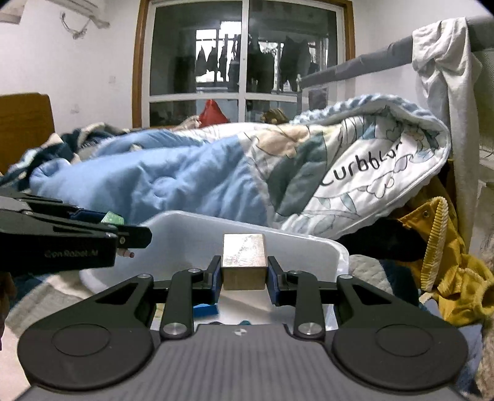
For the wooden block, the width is 25 mm.
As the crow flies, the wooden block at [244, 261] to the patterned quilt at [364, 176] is 273 mm.
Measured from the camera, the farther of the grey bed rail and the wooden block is the grey bed rail.
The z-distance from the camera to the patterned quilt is 313 mm.
